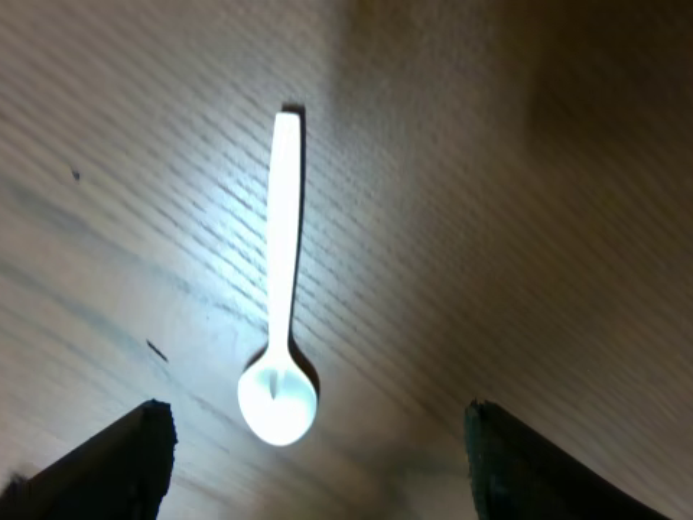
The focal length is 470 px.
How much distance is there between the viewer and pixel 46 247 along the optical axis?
18.7cm

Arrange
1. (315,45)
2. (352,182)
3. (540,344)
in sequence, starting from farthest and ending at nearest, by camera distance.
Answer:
(540,344) → (352,182) → (315,45)

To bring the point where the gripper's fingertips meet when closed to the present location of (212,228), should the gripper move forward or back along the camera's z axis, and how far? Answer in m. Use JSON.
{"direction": "forward", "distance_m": 0.085}

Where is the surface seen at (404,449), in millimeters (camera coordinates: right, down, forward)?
(29, 96, 239)

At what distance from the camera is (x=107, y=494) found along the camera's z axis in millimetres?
67

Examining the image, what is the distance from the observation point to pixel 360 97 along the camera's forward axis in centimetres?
15.5

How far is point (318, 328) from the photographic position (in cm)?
20.3

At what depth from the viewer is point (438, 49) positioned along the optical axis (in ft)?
0.48

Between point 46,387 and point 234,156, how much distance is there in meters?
0.17

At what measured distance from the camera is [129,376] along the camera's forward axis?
222 mm

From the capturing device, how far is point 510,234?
0.582 ft

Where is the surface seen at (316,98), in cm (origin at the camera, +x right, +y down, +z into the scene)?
(-1.0, -5.3, 15.5)

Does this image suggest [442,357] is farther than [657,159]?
Yes

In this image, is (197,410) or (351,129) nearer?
(351,129)

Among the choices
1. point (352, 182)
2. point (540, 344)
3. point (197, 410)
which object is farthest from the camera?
point (197, 410)

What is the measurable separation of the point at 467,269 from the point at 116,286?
147mm

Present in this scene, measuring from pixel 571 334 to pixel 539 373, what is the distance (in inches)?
0.92

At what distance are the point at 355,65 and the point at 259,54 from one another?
0.03m

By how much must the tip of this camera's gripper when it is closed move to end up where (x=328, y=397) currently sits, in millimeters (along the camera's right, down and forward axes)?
(-1, 32, 128)

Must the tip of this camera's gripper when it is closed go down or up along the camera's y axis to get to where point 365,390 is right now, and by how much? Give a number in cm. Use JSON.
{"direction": "down", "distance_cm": 2.7}

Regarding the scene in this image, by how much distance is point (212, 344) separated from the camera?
8.23 inches

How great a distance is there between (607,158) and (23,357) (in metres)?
0.27

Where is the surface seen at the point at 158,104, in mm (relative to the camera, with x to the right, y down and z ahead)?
(-65, -54, 157)

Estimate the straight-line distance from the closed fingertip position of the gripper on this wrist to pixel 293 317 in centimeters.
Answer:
10.7

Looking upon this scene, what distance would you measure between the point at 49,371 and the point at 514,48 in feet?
0.80

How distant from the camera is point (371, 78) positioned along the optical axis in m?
0.15

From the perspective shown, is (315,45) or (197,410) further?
(197,410)
